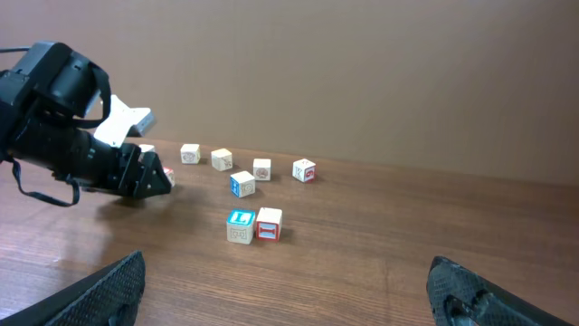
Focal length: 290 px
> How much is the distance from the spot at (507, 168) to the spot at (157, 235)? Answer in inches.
25.3 in.
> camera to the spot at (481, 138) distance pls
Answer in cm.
56.1 cm.
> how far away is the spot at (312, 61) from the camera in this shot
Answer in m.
0.553 m.
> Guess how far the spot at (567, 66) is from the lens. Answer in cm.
48.8 cm.
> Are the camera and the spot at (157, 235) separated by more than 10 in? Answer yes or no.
Yes.
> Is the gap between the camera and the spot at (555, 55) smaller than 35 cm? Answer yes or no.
No.
